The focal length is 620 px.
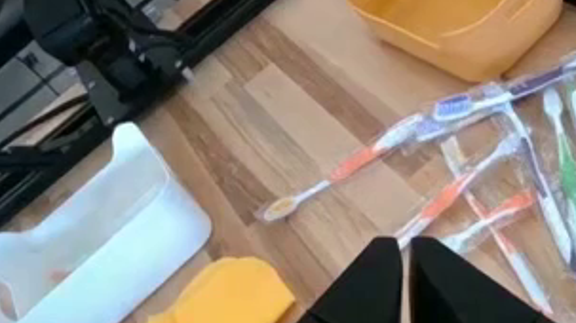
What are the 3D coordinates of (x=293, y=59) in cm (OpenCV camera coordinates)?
(0.8, -11.5, 69.7)

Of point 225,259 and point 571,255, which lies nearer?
point 571,255

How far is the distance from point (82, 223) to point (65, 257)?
3.8 cm

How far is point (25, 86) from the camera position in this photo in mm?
2718

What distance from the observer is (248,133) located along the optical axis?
65.7 centimetres

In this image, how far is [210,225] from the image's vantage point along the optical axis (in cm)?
59.6

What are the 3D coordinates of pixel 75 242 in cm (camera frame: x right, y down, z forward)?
(-21.4, 8.2, 64.7)

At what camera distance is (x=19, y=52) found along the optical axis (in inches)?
42.00

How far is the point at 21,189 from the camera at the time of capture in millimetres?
776

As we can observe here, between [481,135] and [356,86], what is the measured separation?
0.164m

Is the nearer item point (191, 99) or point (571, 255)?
point (571, 255)

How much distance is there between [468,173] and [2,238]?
445 mm

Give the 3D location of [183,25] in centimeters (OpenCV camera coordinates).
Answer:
(-13.7, -18.1, 83.4)

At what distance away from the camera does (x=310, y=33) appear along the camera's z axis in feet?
2.336

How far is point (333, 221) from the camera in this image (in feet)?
1.733

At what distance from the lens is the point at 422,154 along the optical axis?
0.521 m

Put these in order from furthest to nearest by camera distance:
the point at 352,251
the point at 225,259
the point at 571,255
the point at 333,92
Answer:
the point at 333,92 → the point at 225,259 → the point at 352,251 → the point at 571,255

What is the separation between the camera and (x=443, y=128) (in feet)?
1.698

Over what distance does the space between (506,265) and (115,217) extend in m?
0.400

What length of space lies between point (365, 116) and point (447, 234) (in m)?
0.164

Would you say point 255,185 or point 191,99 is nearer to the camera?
point 255,185

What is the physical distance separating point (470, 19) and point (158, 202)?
0.341 m

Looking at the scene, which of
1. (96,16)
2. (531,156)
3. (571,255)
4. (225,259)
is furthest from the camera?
(96,16)
